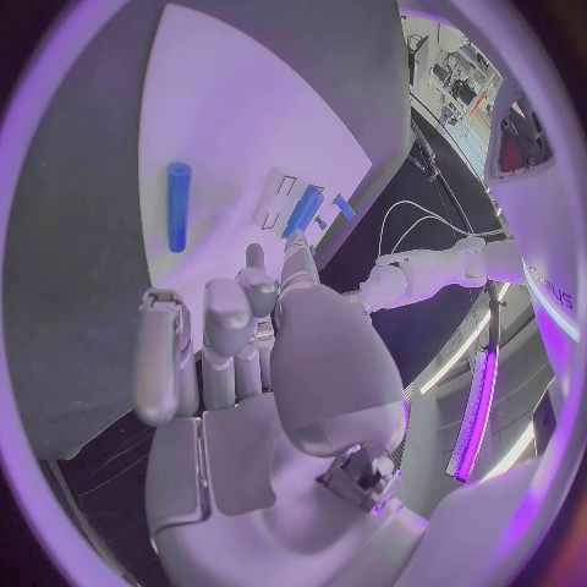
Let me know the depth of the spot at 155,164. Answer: 6.3 cm
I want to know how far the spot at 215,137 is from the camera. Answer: 8.0 cm
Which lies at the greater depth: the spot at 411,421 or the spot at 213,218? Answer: The spot at 411,421
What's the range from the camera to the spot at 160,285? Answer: 12.6 cm
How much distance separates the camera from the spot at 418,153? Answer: 46.5 cm
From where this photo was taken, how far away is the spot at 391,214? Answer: 64.1 cm
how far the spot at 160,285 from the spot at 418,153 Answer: 88.2 cm
